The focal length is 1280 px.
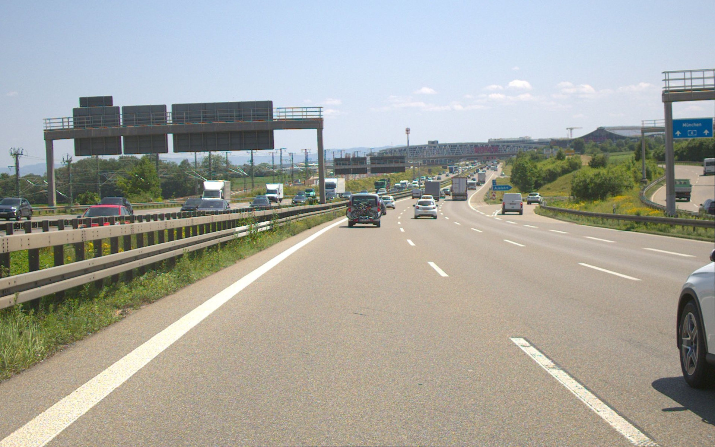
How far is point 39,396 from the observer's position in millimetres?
10089

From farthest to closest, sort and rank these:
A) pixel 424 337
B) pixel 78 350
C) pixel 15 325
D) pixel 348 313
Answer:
pixel 348 313 > pixel 424 337 > pixel 78 350 > pixel 15 325

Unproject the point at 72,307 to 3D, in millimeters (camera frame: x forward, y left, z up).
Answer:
(15646, 3468, -1082)

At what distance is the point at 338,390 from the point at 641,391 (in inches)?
99.8

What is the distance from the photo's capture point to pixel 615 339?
48.3ft

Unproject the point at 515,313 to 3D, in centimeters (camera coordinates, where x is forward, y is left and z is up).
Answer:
(1806, -226, -133)

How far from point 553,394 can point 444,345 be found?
3613 mm

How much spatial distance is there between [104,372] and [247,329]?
3968mm

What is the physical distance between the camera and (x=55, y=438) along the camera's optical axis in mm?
8325

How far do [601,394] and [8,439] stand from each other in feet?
15.7

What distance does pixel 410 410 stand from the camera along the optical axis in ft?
31.5

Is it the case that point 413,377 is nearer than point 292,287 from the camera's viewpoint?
Yes

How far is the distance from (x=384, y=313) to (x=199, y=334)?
12.3 feet

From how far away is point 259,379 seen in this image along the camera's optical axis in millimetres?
11172

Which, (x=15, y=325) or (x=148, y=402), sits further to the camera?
(x=15, y=325)

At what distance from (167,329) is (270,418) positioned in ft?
20.6

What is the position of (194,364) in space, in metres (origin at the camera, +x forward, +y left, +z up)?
(12.19, 1.53, -1.38)

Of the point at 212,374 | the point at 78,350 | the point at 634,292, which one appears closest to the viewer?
the point at 212,374

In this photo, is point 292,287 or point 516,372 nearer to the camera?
point 516,372

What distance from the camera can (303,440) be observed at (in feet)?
27.2

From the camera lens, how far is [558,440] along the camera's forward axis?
8409 mm

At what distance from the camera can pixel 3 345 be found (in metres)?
11.8

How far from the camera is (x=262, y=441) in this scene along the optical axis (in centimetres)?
831
